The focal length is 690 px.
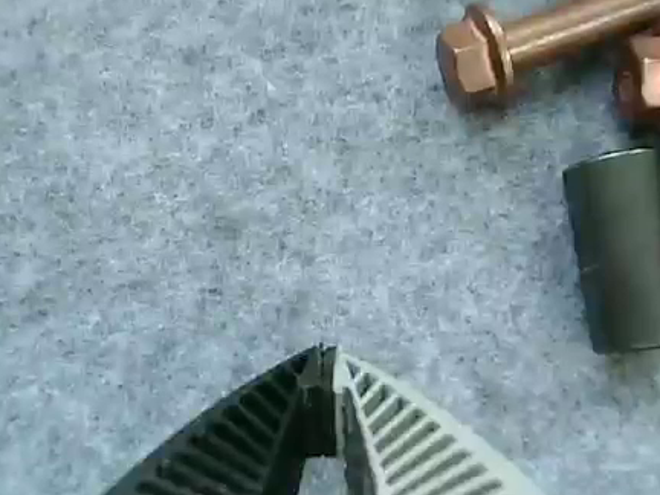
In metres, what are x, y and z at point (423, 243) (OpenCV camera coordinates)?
(0.017, -0.001, 0.124)

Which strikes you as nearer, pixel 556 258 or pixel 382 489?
pixel 382 489

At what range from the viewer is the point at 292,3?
0.128 meters

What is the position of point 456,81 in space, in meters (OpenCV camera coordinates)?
(0.021, -0.028, 0.117)

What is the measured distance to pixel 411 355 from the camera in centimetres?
12.2

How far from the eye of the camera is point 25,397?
0.127m

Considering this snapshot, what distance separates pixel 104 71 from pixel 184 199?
2.8 centimetres

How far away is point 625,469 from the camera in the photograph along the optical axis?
0.391 feet

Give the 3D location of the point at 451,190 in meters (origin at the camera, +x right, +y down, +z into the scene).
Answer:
(0.022, -0.010, 0.125)

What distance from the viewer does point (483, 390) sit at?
122 mm

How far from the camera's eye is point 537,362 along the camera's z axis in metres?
0.121

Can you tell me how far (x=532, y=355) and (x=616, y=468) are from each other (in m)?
0.025

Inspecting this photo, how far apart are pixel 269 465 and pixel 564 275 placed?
2.42 inches

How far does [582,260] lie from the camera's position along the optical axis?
0.112 metres

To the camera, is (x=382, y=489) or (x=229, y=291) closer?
(x=382, y=489)

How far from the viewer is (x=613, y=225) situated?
10.6 centimetres

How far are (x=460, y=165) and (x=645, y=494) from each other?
0.216 ft

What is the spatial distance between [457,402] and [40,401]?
0.245 feet

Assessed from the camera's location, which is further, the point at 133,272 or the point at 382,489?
the point at 133,272

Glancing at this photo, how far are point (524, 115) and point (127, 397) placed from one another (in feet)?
0.286

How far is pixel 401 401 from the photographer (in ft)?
0.353
